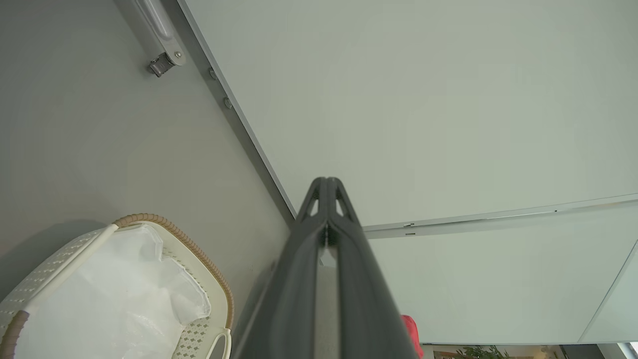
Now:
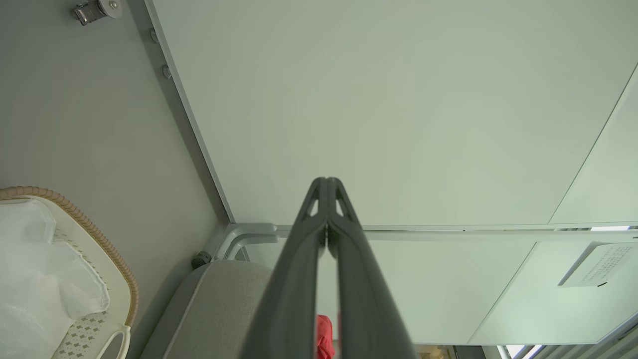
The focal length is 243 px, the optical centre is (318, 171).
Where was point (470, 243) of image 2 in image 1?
[568, 224]
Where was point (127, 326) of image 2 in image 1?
[228, 329]
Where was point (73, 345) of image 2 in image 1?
[186, 348]
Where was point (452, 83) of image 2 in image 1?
[512, 46]
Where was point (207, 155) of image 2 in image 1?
[271, 170]
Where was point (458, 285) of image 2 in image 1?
[561, 275]
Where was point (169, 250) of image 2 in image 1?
[251, 260]
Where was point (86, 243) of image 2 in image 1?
[188, 257]
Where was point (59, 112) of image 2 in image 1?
[152, 152]
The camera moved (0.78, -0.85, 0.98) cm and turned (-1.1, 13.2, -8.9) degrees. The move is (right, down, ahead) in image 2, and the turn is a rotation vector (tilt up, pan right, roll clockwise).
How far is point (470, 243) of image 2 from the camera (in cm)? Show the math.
Same point in image 1: (568, 224)
Lens distortion: too large to triangulate
Estimated depth ≈ 88.4 cm
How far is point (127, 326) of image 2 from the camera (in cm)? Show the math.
Same point in image 1: (228, 329)
Lens distortion: too large to triangulate
Estimated depth ≈ 38.6 cm
